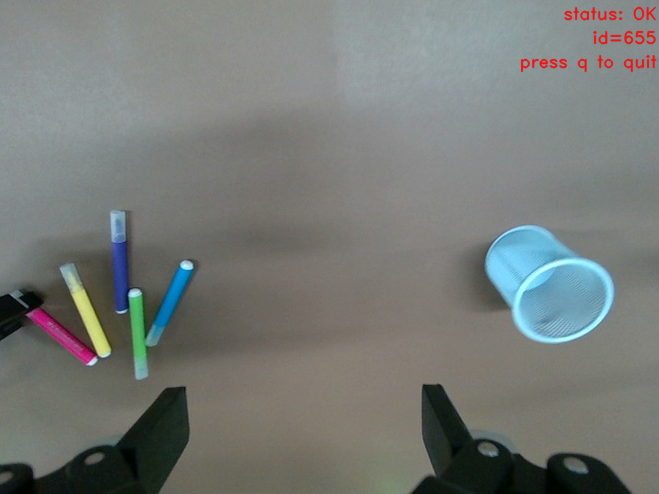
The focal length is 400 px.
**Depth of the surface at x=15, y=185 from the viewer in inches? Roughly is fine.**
Around 18 inches.

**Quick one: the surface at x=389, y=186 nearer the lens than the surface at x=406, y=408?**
Yes.

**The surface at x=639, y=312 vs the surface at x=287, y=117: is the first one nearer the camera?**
No.

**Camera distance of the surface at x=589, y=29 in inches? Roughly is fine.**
Around 15 inches.

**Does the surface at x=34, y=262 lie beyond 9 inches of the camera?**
Yes.

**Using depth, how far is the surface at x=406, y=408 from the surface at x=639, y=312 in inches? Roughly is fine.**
Around 12 inches.

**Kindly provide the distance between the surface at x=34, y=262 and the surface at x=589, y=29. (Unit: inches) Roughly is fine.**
Around 26 inches.

